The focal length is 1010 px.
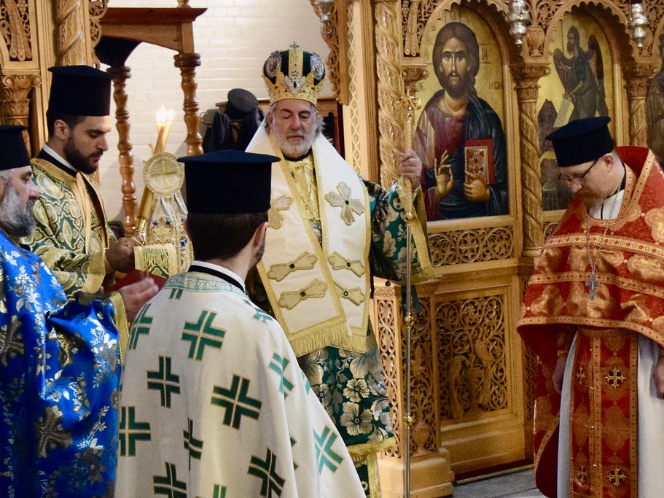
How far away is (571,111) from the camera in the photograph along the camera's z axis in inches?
248

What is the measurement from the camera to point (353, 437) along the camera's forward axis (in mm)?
4086

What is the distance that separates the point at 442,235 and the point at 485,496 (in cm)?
146

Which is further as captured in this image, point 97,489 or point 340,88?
point 340,88

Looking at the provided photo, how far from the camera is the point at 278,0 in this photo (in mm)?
9647

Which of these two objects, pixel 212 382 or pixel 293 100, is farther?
pixel 293 100

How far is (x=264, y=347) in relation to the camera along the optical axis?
2332 mm

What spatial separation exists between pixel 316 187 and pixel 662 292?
4.91 ft

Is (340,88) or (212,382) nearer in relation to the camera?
(212,382)

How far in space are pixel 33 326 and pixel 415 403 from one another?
2755 mm

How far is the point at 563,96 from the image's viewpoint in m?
6.27

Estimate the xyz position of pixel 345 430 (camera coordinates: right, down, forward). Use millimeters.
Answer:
(53, 737, 4082)

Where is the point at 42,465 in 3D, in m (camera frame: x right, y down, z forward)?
(-0.95, 0.71, 3.30)

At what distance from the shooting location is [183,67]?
26.1 ft

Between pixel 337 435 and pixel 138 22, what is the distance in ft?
18.9

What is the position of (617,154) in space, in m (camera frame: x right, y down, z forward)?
(1.24, -0.41, 4.38)

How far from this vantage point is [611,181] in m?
4.26

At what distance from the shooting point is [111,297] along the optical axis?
343 cm

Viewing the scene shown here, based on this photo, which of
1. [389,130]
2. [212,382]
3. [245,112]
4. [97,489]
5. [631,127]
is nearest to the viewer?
[212,382]

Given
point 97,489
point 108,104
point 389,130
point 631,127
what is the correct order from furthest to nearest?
point 631,127 > point 389,130 > point 108,104 > point 97,489

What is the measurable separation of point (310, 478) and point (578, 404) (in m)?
2.34

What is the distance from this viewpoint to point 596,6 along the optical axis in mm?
6207

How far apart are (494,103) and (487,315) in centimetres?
126
